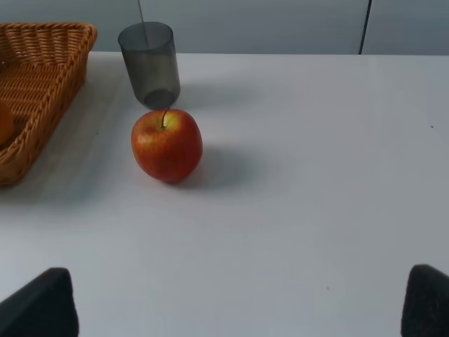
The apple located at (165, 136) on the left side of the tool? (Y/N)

Y

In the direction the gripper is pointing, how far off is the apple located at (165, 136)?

0.322 metres

